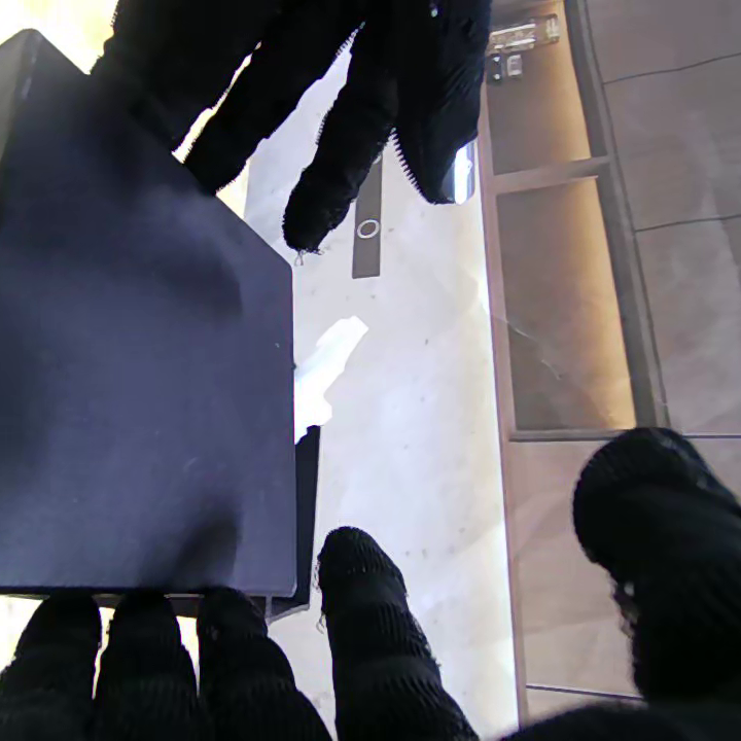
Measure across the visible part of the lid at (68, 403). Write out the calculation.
Actual size ≈ 12.2 cm
Endpoints: (67, 589), (72, 63)
Size in the image = √((72 − 67)² + (589 − 63)²) = 526 px
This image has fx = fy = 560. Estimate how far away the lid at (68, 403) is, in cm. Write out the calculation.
Depth = focal length × actual size ÷ size in the image = 560 × 12.2 ÷ 526 = 13.0 cm
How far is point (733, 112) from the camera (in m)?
0.635
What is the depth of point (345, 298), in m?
0.727
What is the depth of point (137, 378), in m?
0.135
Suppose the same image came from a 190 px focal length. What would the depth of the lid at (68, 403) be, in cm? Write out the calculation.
Depth = focal length × actual size ÷ size in the image = 190 × 12.2 ÷ 526 = 4.4 cm
